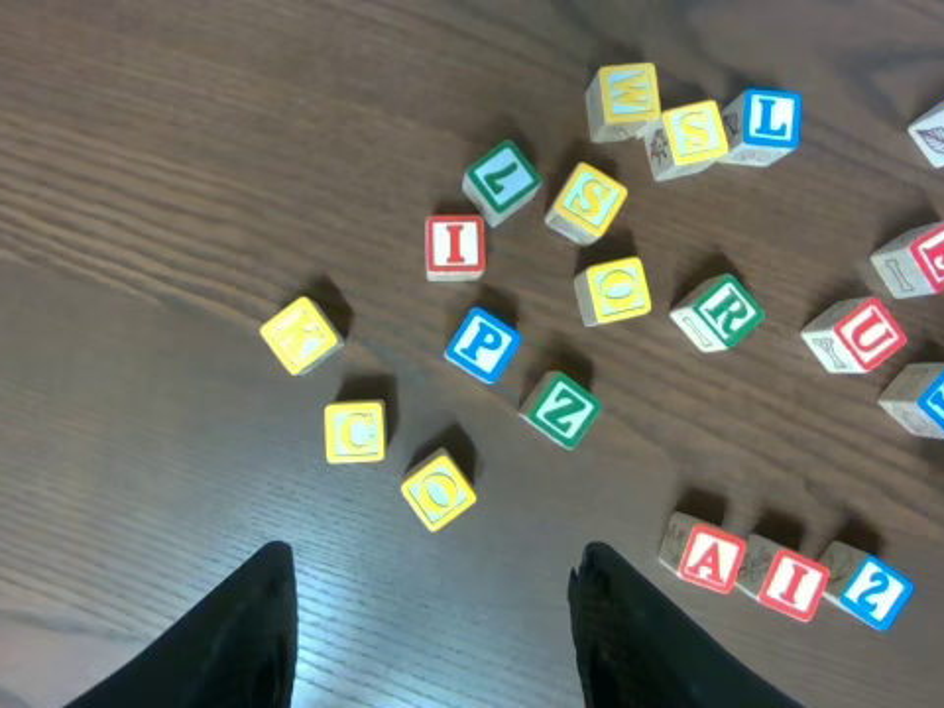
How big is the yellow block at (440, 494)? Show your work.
Physical size ≈ 3.1 cm
Edges: (419, 467), (456, 515)
Size in the image = √((456 − 419)² + (515 − 467)²) = 61 px
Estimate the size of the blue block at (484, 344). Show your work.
Physical size ≈ 3.0 cm
Edges: (468, 370), (499, 321)
Size in the image = √((499 − 468)² + (370 − 321)²) = 58 px
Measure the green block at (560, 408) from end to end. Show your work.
Physical size ≈ 3.6 cm
Edges: (533, 389), (589, 429)
Size in the image = √((589 − 533)² + (429 − 389)²) = 69 px
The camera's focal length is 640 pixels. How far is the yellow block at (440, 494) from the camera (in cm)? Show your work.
Depth = focal length × physical size / size in the image = 640 × 3.1 / 61 = 32.5 cm
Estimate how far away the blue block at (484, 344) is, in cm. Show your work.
Depth = focal length × physical size / size in the image = 640 × 3.0 / 58 = 33.1 cm
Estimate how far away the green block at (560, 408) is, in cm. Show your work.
Depth = focal length × physical size / size in the image = 640 × 3.6 / 69 = 33.4 cm
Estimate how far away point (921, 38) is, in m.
0.37
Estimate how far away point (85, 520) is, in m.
0.35
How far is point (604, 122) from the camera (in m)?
0.34
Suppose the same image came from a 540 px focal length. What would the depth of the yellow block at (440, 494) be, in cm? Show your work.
Depth = focal length × physical size / size in the image = 540 × 3.1 / 61 = 27.4 cm
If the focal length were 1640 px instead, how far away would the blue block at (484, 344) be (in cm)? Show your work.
Depth = focal length × physical size / size in the image = 1640 × 3.0 / 58 = 84.8 cm
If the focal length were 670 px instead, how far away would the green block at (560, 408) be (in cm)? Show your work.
Depth = focal length × physical size / size in the image = 670 × 3.6 / 69 = 35.0 cm
